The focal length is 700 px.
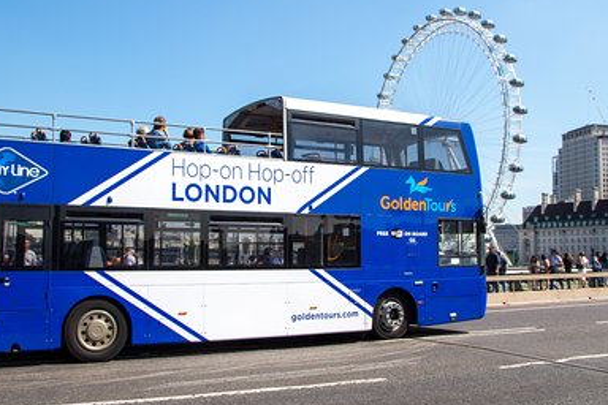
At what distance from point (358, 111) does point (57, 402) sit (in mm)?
8367

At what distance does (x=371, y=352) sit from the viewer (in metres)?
13.2

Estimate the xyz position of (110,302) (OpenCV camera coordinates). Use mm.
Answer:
(-3325, 1721, 12065)

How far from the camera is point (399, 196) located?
1499 cm

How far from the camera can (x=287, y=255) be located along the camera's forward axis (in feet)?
44.8

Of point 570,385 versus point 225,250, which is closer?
point 570,385

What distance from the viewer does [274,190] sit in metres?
13.6

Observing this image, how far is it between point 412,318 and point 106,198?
23.2 feet

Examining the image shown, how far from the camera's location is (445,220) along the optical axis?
51.3 ft

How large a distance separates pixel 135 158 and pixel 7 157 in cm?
210

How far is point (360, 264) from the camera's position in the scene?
14505mm

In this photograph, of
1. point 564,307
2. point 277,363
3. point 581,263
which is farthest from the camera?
point 581,263

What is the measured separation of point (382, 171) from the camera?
14.8 m

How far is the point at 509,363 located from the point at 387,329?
3.56 m

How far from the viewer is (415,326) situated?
17991 mm

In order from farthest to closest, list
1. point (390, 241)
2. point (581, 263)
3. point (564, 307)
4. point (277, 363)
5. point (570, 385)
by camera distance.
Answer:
point (581, 263)
point (564, 307)
point (390, 241)
point (277, 363)
point (570, 385)

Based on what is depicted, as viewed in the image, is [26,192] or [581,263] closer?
[26,192]

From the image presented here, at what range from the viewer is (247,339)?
14.1 meters

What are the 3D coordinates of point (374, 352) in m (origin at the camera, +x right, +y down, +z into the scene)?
(1.32, 2.80, 13.18)

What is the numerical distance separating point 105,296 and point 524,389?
6.87 m

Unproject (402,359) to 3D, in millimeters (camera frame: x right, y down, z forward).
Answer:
(1718, 2730, 12220)

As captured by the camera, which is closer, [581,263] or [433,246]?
[433,246]

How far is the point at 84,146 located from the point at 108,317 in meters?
2.96
